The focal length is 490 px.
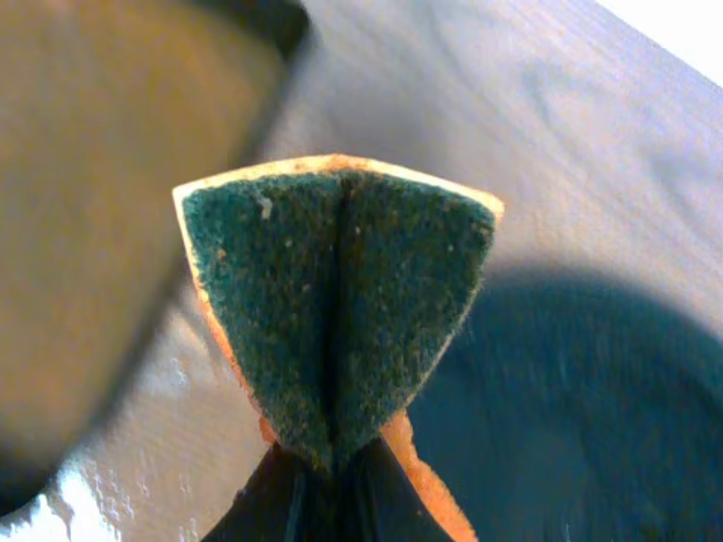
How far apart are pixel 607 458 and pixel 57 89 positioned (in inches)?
14.15

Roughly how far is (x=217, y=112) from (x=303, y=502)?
233 mm

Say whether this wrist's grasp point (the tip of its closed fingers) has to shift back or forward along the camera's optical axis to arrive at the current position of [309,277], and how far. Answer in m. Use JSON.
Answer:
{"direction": "back", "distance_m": 0.019}

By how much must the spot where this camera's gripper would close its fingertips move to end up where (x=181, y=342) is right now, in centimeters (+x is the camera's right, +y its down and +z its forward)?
(-8.1, 0.1, 14.0)

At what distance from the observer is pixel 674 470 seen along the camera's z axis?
0.298m

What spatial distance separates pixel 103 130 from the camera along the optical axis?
241 mm

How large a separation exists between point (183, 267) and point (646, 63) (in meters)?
0.350

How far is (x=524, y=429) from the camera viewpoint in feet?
0.901

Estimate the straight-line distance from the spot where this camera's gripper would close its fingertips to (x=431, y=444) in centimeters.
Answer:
17.7

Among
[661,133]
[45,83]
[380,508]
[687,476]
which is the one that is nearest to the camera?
[380,508]

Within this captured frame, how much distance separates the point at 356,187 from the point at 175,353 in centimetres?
18.7

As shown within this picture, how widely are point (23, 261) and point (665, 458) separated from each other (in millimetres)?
365

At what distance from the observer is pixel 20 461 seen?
0.667 ft

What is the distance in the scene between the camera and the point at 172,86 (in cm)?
25.5

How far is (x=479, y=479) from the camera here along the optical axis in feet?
0.859

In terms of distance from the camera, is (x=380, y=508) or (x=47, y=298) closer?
(x=380, y=508)

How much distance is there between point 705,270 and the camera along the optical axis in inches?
13.36

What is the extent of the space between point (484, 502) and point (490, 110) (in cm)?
23.0

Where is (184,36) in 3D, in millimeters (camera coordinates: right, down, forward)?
(-98, -129, 262)

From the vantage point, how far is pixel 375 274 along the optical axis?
0.076 metres

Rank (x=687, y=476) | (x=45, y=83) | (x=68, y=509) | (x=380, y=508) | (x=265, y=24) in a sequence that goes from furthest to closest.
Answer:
(x=687, y=476) → (x=265, y=24) → (x=45, y=83) → (x=68, y=509) → (x=380, y=508)

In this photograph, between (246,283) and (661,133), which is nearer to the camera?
(246,283)

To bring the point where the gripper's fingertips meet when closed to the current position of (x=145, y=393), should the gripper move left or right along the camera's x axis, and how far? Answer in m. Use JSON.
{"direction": "left", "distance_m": 0.096}

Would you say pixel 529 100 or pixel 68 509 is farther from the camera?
pixel 529 100

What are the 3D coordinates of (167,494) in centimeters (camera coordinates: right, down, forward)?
(-9.0, 10.4, 22.1)

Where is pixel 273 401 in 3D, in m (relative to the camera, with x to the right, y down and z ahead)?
(-0.013, 0.019, 0.072)

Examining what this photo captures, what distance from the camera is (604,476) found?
11.18 inches
